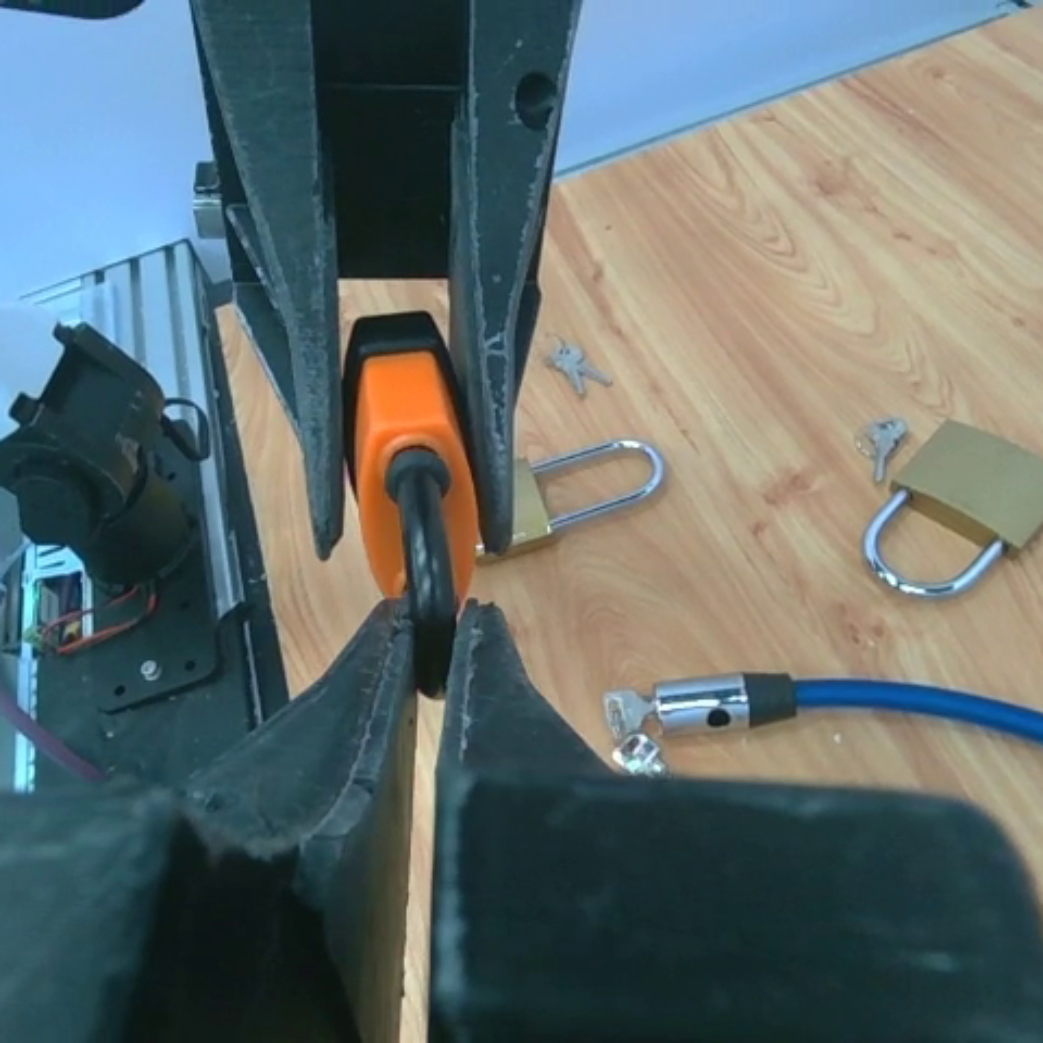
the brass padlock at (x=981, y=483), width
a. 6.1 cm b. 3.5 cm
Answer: a
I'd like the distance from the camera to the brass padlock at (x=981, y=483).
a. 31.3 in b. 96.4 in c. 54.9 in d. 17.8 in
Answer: d
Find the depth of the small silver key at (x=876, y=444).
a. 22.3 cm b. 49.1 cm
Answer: b
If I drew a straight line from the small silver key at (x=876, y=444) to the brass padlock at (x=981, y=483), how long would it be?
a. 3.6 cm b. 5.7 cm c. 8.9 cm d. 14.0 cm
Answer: b
